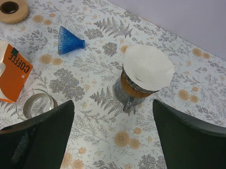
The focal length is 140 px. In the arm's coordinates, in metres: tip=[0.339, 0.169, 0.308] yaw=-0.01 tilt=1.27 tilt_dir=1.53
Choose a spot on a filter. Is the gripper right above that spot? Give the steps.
Filter: at (148, 67)
Where the gripper would land: (104, 129)
Offset right in the picture ~ 0.088 m
Offset up in the picture ~ 0.114 m
Picture right, in the arm's axes = (cos(yaw), sin(yaw)) = (cos(-0.01), sin(-0.01)) = (1.000, -0.010)
Picture up, in the arm's axes = (-sin(yaw), cos(yaw)) = (0.010, 1.000)
Move = offset right * picture right + offset up * picture up = 0.088 * (1.000, -0.010) + 0.114 * (0.010, 1.000) = (0.089, 0.113) m
Goal = tip + move = (0.339, 0.169) + (0.089, 0.113) = (0.428, 0.282) m
Distance to move = sqrt(0.089**2 + 0.113**2) = 0.144 m
Lined up (within 0.02 m)? 0.144 >= 0.02, so no
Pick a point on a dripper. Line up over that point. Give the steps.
Dripper: at (131, 92)
Where the gripper would land: (104, 129)
Offset right in the picture ~ 0.062 m
Offset up in the picture ~ 0.081 m
Picture right, in the arm's axes = (cos(yaw), sin(yaw)) = (cos(-0.01), sin(-0.01)) = (1.000, -0.010)
Picture up, in the arm's axes = (-sin(yaw), cos(yaw)) = (0.010, 1.000)
Move = offset right * picture right + offset up * picture up = 0.062 * (1.000, -0.010) + 0.081 * (0.010, 1.000) = (0.063, 0.080) m
Goal = tip + move = (0.339, 0.169) + (0.063, 0.080) = (0.402, 0.249) m
Distance to move = sqrt(0.063**2 + 0.080**2) = 0.102 m
Lined up to begin with (within 0.02 m)? 0.102 >= 0.02, so no
